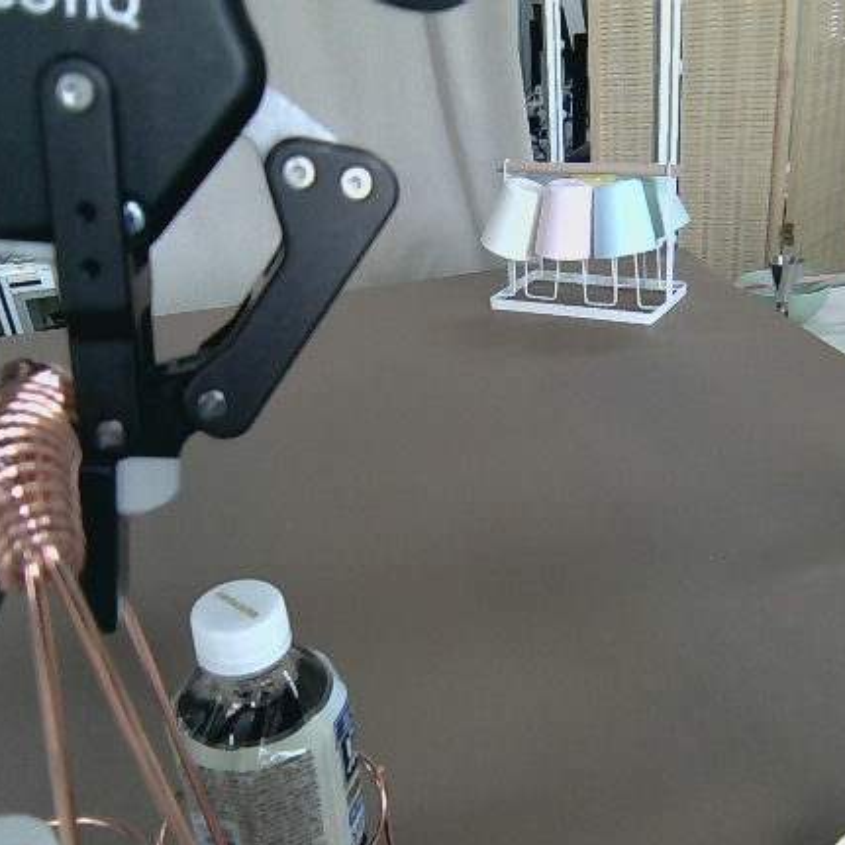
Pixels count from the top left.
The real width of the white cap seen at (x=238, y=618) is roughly 3.0 cm.
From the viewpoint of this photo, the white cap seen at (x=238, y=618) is 29.0 cm away.
